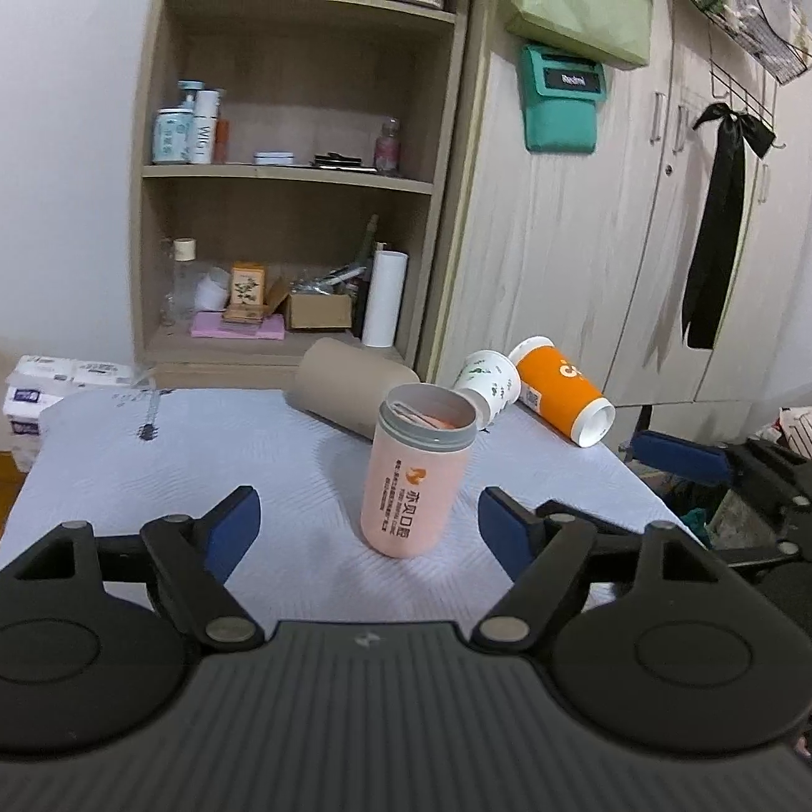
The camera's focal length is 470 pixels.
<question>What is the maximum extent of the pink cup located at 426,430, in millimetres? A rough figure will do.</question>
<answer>122</answer>
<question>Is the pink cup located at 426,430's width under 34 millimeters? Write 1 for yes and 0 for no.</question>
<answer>0</answer>
